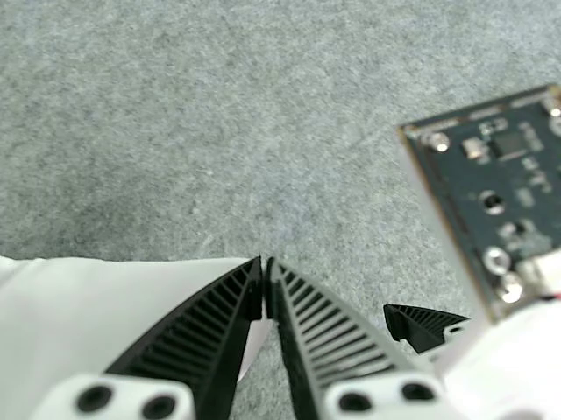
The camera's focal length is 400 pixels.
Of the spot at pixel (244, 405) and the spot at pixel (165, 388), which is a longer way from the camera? the spot at pixel (244, 405)
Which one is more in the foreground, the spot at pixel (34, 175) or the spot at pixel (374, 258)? the spot at pixel (34, 175)
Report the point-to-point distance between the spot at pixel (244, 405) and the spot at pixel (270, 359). 0.029 metres
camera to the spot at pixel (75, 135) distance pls 0.229 metres
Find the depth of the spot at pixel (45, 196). 0.221 metres
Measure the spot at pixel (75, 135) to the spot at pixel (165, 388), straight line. 0.197 metres
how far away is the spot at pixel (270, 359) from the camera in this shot 0.237 metres
